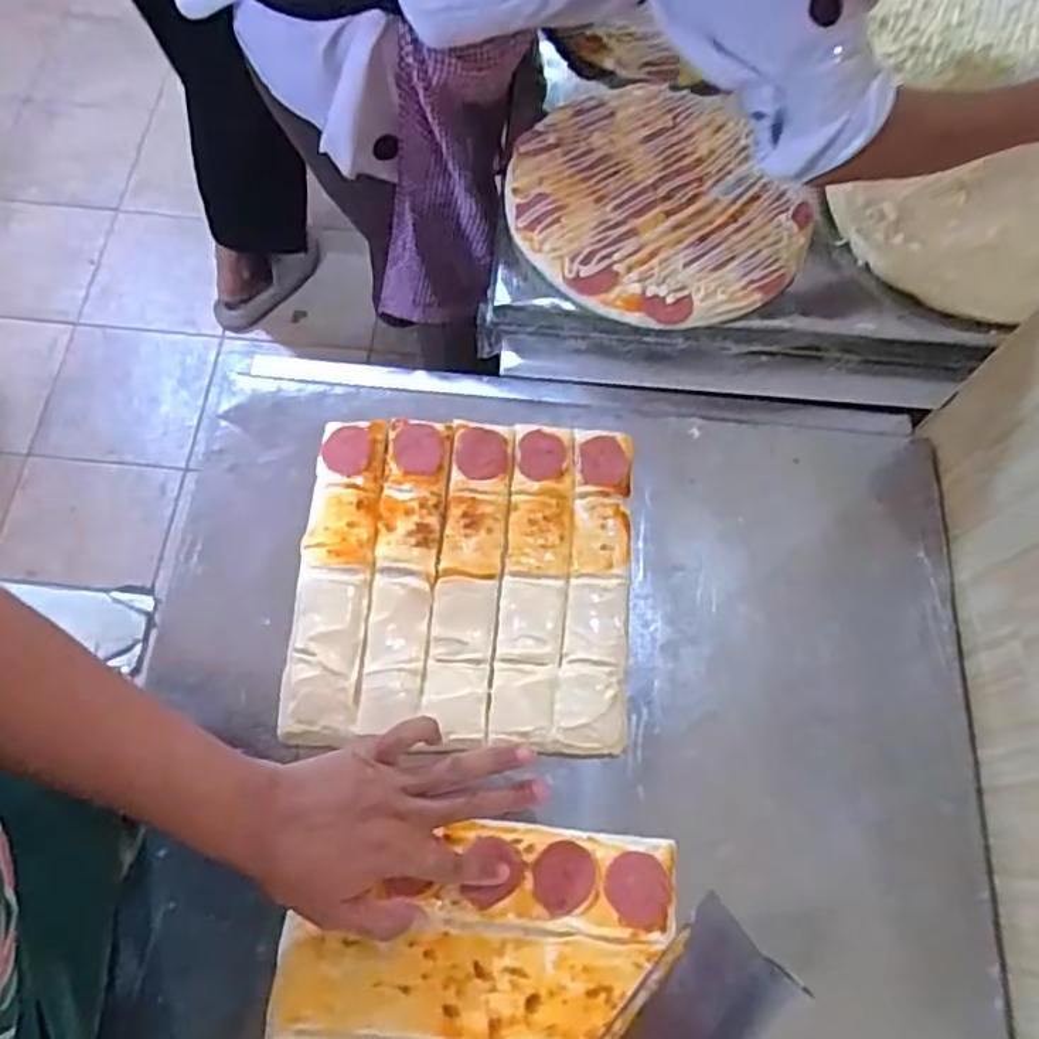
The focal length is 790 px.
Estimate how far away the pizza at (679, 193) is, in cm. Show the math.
Edges: (504, 207), (815, 207)
Physical span ≈ 29.2 cm
Span in pixels = 815 - 504 = 311 px
Distance = focal length · physical span / span in pixels = 790 · 29.2 / 311 = 74.2 cm
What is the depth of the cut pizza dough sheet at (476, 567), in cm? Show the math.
Edges: (294, 592), (629, 590)
Physical span ≈ 25.3 cm
Span in pixels = √((629 - 294)² + (592 - 590)²) = 335 px
Distance = focal length · physical span / span in pixels = 790 · 25.3 / 335 = 59.7 cm
